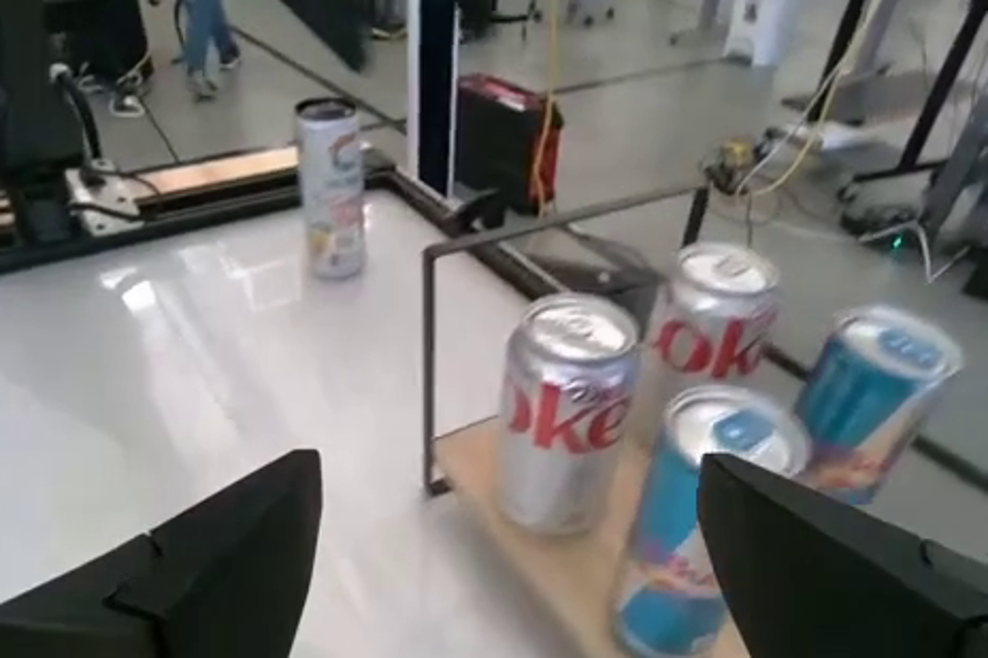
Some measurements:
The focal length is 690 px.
Treating the image as a 2D array with row 0 at the bottom, is the round metal can located at x=324, y=116 in a higher-numbered row than the blue can located at x=888, y=363? yes
Panning which way, left or right, would bring the blue can located at x=888, y=363 through the centre of the view before it exits? right
If the picture were reflected across its vertical centre line, is the blue can located at x=888, y=363 then to the right or left of the round metal can located at x=324, y=116? left
If objects in the photo were listed from top to bottom, which of the round metal can located at x=324, y=116 or the blue can located at x=888, y=363 would come earlier? the round metal can
